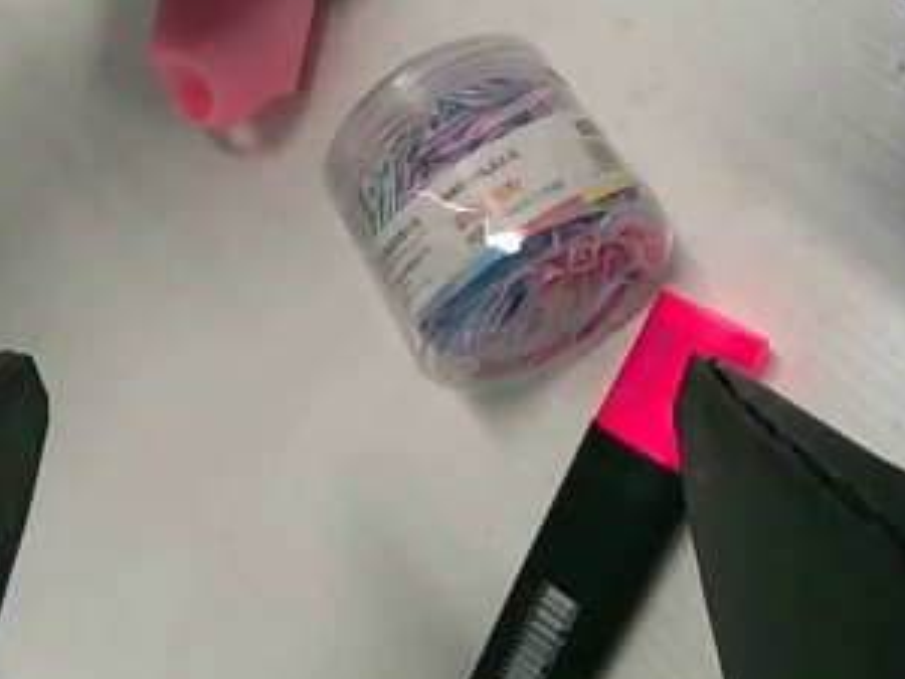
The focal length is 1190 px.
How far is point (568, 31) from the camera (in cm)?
29.3
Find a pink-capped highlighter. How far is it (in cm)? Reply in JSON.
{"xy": [586, 556], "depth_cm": 24.8}
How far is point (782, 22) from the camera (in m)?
0.263
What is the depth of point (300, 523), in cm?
30.6
